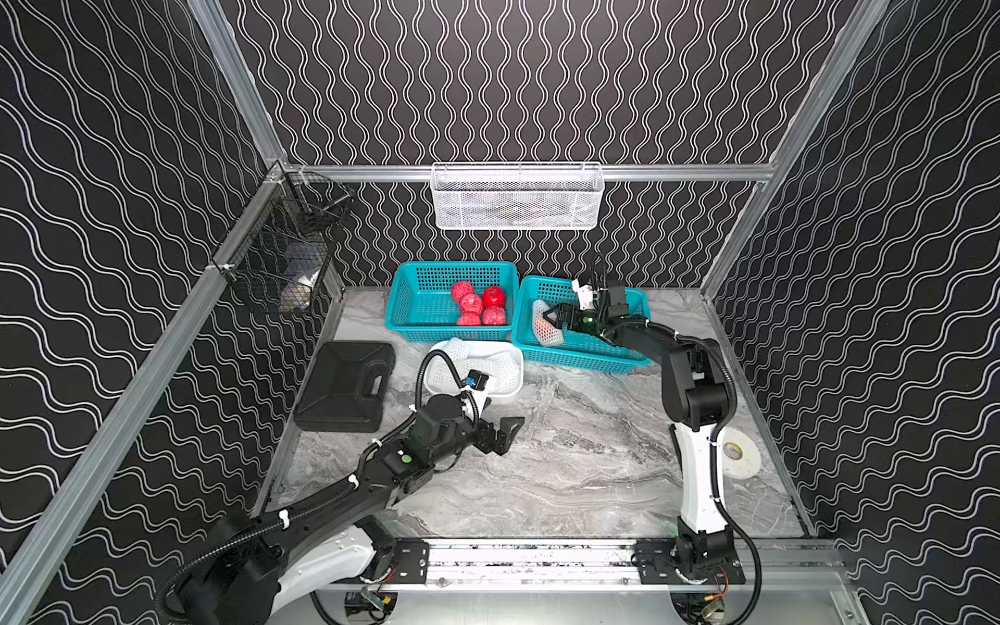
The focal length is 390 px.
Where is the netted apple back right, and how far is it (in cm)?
(460, 289), 113.7 cm
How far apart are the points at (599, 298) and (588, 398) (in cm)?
26.4
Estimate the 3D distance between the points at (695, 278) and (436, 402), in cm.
98.4
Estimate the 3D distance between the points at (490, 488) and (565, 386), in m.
0.32
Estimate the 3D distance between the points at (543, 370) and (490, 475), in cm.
31.1
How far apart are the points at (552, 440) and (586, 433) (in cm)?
8.6
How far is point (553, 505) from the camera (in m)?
0.83
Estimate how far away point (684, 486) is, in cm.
68.7
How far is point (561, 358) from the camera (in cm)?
99.5
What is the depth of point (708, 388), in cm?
62.5
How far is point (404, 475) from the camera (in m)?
0.57
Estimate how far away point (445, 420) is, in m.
0.61
